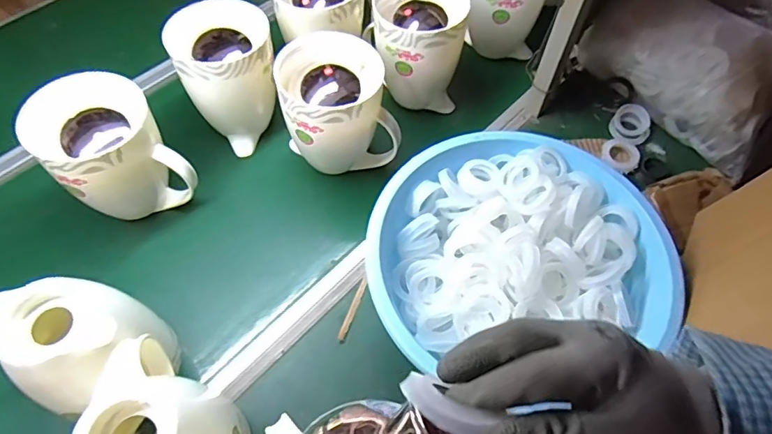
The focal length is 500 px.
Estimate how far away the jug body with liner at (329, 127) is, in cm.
76.4
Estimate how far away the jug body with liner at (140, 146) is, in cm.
69.7
